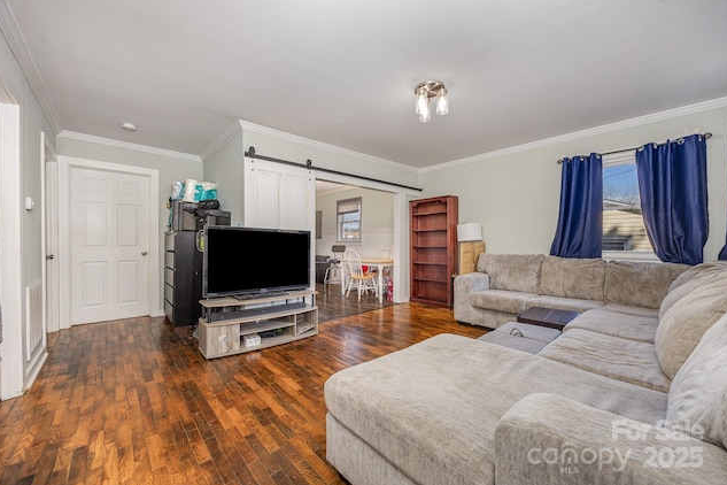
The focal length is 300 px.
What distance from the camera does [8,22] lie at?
1.82 m

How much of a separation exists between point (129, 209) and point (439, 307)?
4.77 m

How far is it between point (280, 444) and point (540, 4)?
284 cm

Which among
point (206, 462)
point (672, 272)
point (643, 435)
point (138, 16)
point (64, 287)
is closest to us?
point (643, 435)

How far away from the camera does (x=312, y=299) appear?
12.1 ft

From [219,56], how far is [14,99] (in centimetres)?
138

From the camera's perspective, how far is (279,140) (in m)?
3.70

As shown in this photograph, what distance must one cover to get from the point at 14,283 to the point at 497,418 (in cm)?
309

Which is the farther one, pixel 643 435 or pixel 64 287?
pixel 64 287

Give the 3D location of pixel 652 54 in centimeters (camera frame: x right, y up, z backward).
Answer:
(211, 137, -221)

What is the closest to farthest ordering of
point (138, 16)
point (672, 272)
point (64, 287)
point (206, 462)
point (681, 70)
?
point (206, 462), point (138, 16), point (681, 70), point (672, 272), point (64, 287)

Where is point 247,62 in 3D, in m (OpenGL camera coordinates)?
(-0.88, 1.36, -2.29)

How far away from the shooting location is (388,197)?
6.60 metres

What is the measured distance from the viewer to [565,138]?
12.8ft

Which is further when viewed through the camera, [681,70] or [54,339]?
[54,339]

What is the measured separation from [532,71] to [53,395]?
4.28m

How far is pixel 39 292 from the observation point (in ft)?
8.61

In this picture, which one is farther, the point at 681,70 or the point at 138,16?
the point at 681,70

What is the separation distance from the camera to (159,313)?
430cm

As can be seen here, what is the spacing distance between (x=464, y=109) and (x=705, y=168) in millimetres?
2412

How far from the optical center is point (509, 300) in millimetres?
3485

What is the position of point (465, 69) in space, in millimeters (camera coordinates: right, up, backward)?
(807, 1365, -2394)

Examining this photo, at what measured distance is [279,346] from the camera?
313cm
